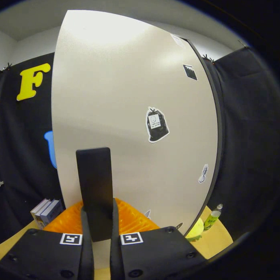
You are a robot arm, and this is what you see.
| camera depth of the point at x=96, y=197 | 11 cm |
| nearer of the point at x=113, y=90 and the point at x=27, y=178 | The point at x=113, y=90 |
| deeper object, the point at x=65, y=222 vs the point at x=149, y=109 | The point at x=149, y=109 |
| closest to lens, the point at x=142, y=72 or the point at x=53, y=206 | The point at x=142, y=72 |
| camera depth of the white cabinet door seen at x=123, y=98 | 15 cm |
